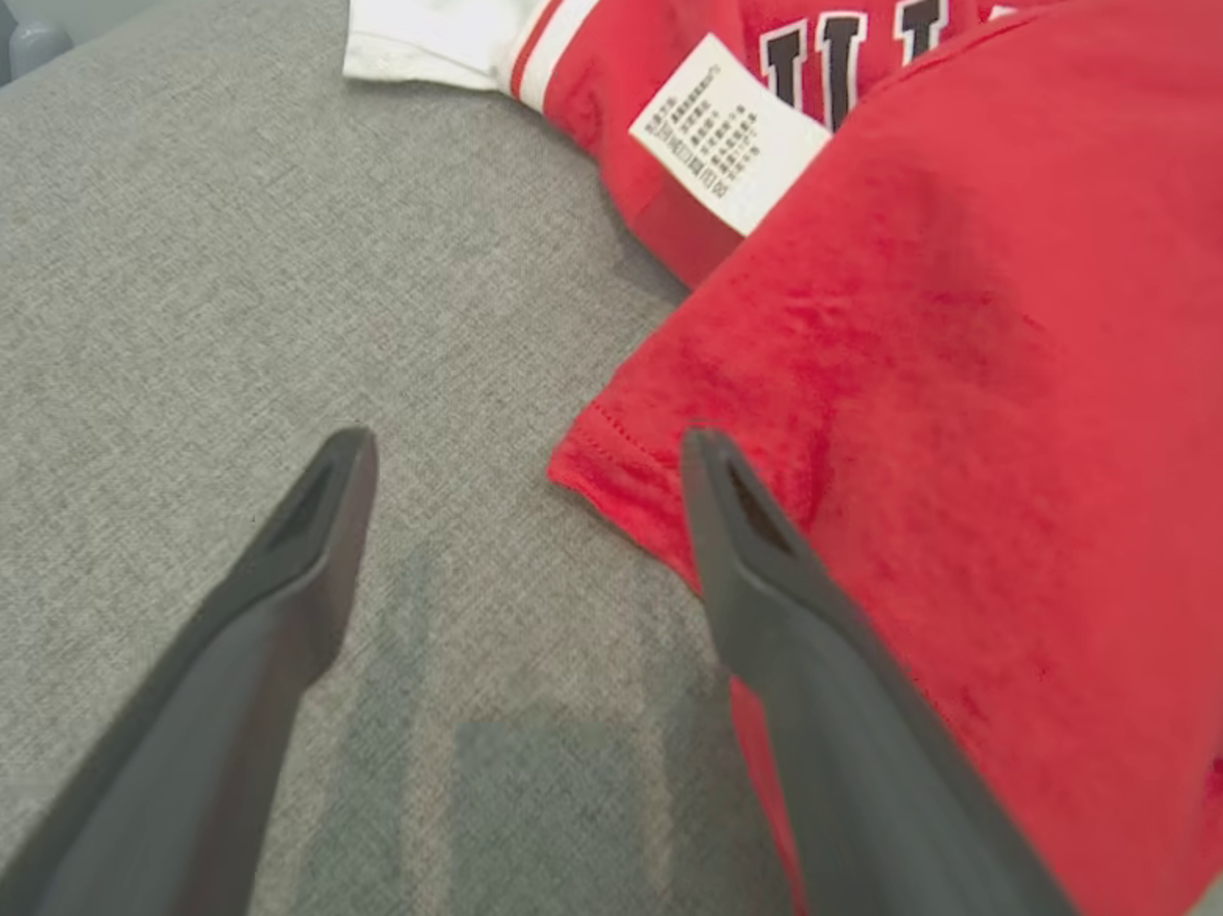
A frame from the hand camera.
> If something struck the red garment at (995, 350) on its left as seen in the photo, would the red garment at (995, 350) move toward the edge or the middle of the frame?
The edge
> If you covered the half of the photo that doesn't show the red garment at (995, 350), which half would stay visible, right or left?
Right
